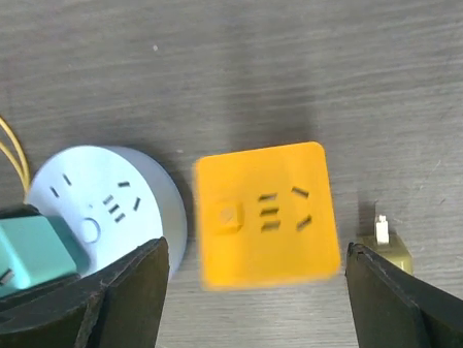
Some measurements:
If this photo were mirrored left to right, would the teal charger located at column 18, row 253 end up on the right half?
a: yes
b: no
a
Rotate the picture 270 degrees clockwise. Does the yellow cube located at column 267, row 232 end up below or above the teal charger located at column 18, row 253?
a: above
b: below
a
